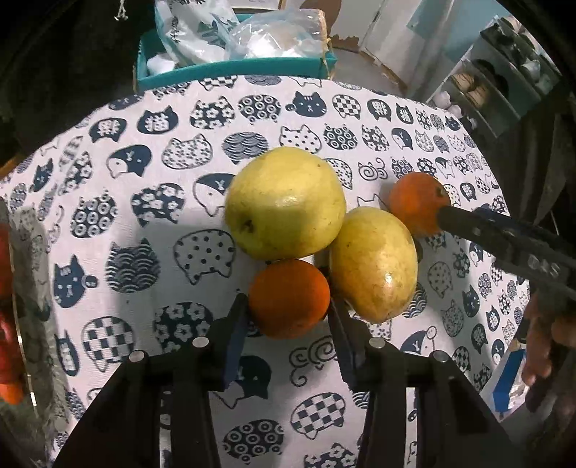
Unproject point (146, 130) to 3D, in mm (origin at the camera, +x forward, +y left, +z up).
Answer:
(150, 123, 92)

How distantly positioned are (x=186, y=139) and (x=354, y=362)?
19.3 centimetres

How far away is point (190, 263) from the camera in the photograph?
0.437ft

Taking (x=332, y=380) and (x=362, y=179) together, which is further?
(x=362, y=179)

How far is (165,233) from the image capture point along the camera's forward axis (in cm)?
13.3

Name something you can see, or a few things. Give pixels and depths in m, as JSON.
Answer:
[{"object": "teal box", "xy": [230, 69], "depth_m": 0.259}, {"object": "cat-print tablecloth", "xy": [143, 223], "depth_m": 0.128}, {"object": "big pear", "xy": [284, 202], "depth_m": 0.106}]

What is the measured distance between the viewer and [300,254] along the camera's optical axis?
0.394 ft

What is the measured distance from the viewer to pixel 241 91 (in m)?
0.183

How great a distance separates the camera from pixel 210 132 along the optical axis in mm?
172

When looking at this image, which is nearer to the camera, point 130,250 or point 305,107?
point 130,250

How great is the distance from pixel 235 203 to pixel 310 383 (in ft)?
0.413

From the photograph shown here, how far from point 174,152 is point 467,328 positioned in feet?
1.093

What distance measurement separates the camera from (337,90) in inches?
8.67

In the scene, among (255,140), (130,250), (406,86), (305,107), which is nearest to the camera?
(130,250)

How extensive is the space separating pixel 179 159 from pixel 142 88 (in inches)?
7.95

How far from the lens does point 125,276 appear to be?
4.33 inches

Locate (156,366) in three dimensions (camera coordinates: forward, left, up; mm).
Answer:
(60, 48, -48)

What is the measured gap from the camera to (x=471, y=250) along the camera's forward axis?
217mm
